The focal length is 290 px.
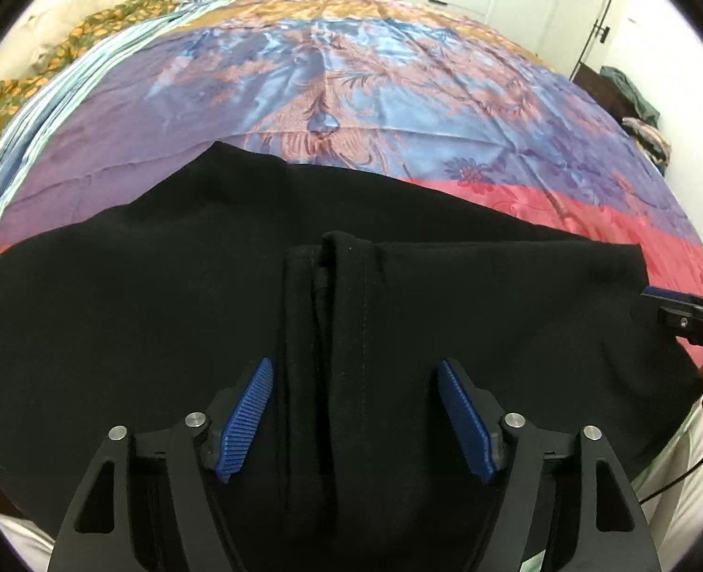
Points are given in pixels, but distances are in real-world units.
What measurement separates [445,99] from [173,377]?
0.370 metres

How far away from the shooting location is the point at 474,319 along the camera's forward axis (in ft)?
0.401

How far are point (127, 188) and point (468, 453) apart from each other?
0.283 meters

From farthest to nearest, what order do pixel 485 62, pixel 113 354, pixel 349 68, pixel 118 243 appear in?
pixel 485 62 > pixel 349 68 > pixel 118 243 > pixel 113 354

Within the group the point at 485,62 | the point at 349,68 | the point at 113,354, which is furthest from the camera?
the point at 485,62

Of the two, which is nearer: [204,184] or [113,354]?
[113,354]

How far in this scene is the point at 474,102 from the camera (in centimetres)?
28.6

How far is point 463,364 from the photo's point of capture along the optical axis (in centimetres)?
11.4

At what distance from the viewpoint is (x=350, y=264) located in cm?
12.0

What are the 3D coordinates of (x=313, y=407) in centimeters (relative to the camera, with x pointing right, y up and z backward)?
(-1.5, -4.7, -10.4)

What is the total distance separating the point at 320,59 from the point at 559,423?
45.1 centimetres

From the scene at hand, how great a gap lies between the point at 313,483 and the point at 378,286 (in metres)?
0.086

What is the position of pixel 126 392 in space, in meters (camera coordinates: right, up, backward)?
(-0.105, -0.050, -0.096)

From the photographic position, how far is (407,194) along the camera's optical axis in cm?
15.0

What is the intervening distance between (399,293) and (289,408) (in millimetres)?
66

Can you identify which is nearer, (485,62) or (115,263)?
(115,263)

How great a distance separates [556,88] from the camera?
408 millimetres

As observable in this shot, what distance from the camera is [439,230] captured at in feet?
0.474

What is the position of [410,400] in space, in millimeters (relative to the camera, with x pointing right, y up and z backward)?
(23, -45, -105)

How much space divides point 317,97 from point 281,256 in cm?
22.0

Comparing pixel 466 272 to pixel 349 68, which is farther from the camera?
pixel 349 68

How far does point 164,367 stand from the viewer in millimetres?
105

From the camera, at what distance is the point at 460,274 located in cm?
13.0
